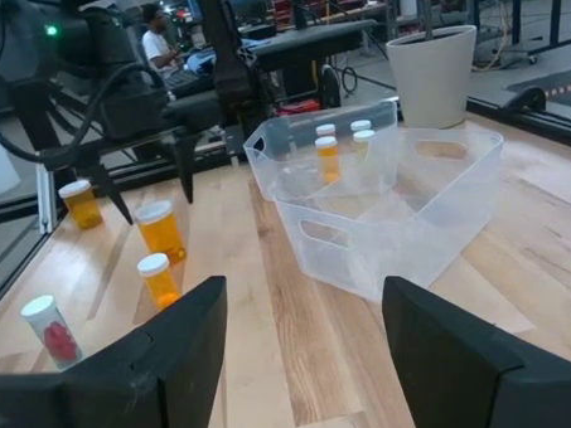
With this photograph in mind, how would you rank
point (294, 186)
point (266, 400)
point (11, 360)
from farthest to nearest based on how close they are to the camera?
point (294, 186), point (11, 360), point (266, 400)

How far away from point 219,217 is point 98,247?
17.7 cm

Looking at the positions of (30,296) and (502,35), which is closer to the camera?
(30,296)

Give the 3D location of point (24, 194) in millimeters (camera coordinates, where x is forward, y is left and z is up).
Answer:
(762, 515, 39)

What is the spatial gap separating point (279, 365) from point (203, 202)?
1.227ft

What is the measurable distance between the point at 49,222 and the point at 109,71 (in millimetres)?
387

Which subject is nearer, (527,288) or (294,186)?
(527,288)

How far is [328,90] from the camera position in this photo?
1.594 metres

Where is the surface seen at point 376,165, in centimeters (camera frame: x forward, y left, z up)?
(52.1, -11.4, 6.1)

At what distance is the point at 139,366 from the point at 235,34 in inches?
26.21

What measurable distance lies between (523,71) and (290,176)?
3.662 meters

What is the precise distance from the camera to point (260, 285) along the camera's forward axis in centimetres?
40.1

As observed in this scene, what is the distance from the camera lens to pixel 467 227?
383mm

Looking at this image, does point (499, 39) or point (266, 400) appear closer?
point (266, 400)

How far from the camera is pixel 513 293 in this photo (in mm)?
326

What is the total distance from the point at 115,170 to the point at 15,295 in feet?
1.221

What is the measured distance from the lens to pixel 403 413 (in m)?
0.252

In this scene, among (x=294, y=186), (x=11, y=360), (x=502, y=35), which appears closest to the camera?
(x=11, y=360)

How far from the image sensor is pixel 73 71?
34.6cm

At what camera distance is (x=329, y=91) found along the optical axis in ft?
5.237

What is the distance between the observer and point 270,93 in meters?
0.722

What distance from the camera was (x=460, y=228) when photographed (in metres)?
0.370

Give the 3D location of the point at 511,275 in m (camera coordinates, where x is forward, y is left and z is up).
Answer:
(0.345, -0.187, -0.051)
